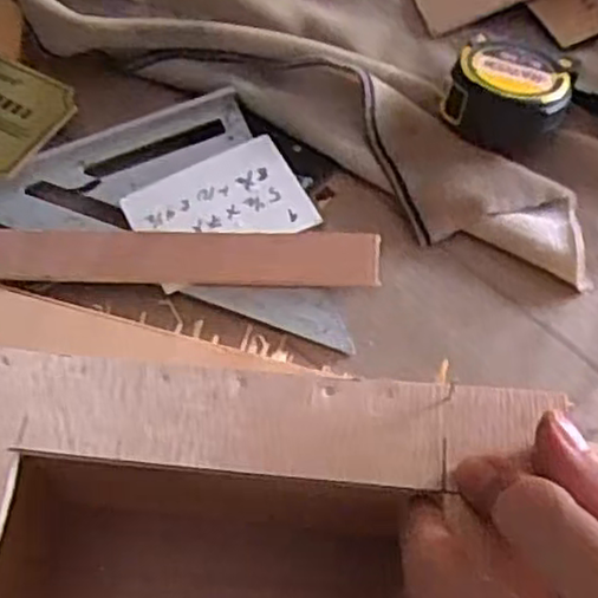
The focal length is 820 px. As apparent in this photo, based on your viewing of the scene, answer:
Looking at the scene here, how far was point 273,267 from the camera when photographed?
1.459ft

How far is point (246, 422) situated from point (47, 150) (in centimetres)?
28.4

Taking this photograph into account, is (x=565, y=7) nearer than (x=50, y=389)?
No

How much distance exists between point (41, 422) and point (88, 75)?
12.87 inches

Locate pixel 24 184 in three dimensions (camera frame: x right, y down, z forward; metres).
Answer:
(-0.160, -0.066, 0.475)

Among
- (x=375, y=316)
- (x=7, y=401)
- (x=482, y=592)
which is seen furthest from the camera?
(x=375, y=316)

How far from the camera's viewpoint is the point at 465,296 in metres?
0.440

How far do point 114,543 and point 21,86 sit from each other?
0.973 feet

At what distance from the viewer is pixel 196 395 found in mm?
272

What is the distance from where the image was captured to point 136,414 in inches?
10.58

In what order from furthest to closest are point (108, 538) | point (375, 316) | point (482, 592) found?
point (375, 316)
point (108, 538)
point (482, 592)

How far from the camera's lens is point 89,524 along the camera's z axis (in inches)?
13.57

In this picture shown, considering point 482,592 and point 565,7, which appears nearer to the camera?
point 482,592

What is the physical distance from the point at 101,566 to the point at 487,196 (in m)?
0.278

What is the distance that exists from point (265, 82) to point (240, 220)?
0.099 metres

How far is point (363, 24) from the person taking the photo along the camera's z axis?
0.555 metres

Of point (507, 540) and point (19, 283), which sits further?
point (19, 283)

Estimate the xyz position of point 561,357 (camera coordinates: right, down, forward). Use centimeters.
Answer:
(13.0, 3.0, 42.0)

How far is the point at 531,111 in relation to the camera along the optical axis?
47.0cm

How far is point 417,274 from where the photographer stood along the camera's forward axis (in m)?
0.447

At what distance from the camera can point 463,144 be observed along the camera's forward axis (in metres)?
0.483

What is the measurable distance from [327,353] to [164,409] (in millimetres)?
166

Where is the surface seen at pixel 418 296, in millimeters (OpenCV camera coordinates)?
(62, -1, 440)
